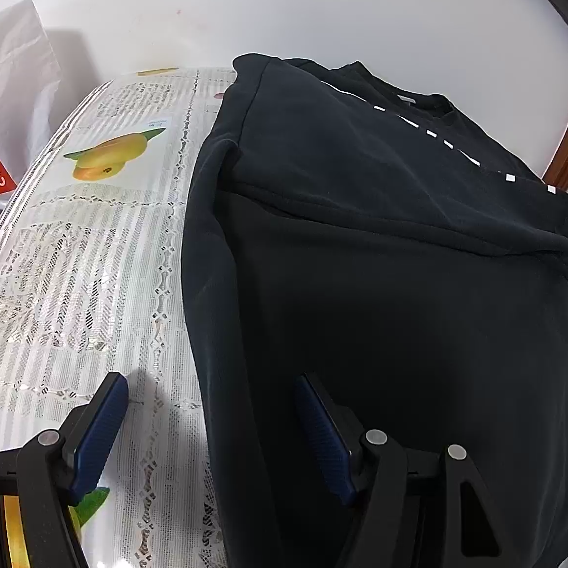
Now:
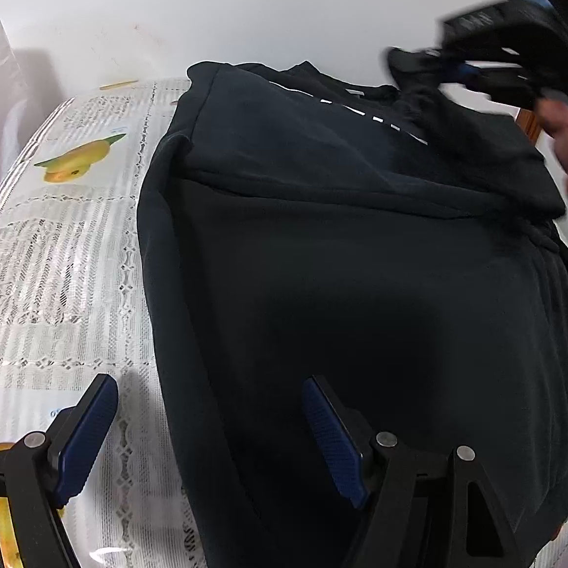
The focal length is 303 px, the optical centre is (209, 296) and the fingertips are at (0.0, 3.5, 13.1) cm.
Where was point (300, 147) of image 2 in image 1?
[356, 165]
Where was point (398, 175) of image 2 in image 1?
[452, 206]
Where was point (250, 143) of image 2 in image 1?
[303, 156]
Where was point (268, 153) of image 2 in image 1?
[323, 170]
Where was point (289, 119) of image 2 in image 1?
[342, 129]
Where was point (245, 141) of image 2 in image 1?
[297, 152]
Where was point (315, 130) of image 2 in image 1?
[369, 144]
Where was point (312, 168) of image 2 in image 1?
[370, 192]
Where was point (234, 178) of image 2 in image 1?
[286, 198]
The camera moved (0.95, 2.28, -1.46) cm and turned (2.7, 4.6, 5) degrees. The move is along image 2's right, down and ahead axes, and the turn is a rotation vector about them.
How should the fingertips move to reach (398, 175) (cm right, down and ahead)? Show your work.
In image 1: (452, 206)
Lens distortion: too large to triangulate
Estimated depth ≈ 20.6 cm
Right of the camera ≈ 16.1 cm
Down from the camera ≈ -10.4 cm
Offset = (right, down, depth) - fingertips = (16.1, -10.4, 20.6) - (0.0, 3.5, 13.1) = (16.1, -13.9, 7.5) cm
If I closed now, would that point be between the fingertips? no
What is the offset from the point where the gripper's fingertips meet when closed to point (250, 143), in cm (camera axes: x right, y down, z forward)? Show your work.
In image 1: (303, 156)
Lens distortion: noticeable, but triangulation still works here
Without the rotation = (303, 156) rotated by (-2.7, -4.6, -5) degrees = (264, 169)
Disparity in y = 169 - 143 = 26 px
Pixels from centre = 169 - 296 = -127 px
Depth = (focal length · move down - pixels from centre · move ahead) / disparity = (303 · 2.28 - (-127) · (-1.46)) / 26 = (690.84 - 185.42) / 26 = 505.42 / 26 = 19.4 cm
Right of the camera ≈ 3.0 cm
Down from the camera ≈ -10.8 cm
Offset = (right, down, depth) - fingertips = (3.0, -10.8, 19.4) - (0.0, 3.5, 13.1) = (3.0, -14.3, 6.3) cm
If I closed now, would that point be between the fingertips? no
